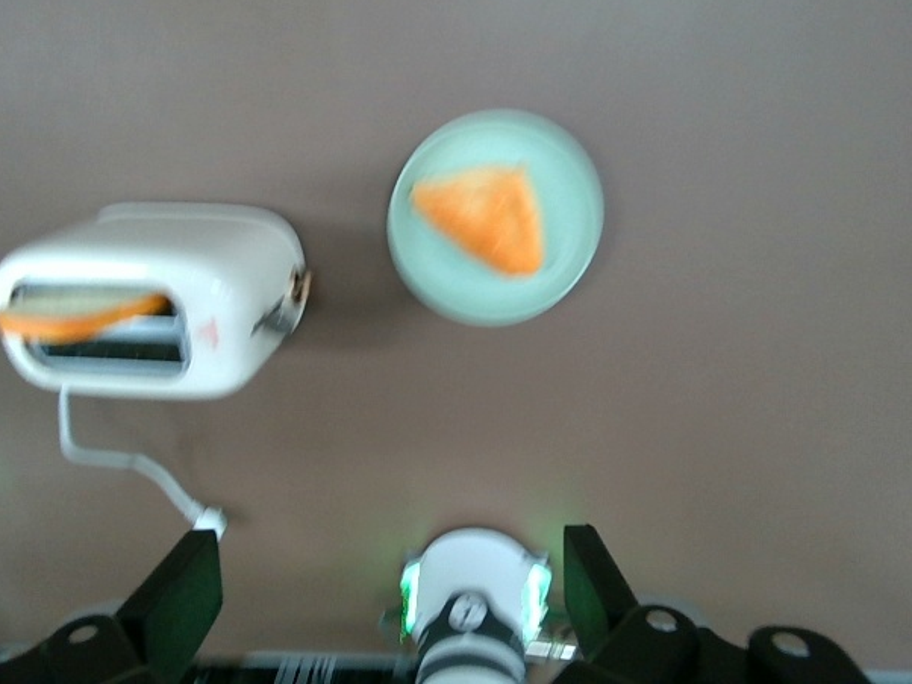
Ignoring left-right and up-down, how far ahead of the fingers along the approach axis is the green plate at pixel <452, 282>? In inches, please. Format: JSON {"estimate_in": 17.5}
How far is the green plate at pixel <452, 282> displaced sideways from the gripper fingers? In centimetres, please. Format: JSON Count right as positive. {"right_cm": 2.6}
